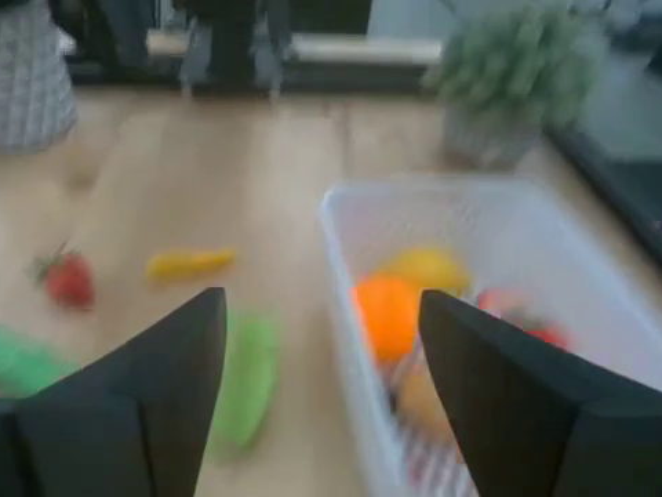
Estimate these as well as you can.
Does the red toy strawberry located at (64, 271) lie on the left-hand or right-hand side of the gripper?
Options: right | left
left
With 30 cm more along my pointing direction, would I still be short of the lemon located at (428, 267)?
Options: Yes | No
No
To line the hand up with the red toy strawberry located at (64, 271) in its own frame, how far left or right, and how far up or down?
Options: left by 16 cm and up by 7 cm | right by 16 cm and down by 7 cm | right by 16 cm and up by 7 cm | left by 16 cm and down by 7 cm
left by 16 cm and down by 7 cm
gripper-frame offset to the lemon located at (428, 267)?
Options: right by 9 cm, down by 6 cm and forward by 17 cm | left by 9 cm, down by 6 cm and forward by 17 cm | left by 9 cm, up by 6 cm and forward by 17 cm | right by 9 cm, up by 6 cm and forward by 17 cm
right by 9 cm, down by 6 cm and forward by 17 cm
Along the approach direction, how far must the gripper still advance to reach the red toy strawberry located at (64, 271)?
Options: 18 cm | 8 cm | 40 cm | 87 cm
18 cm
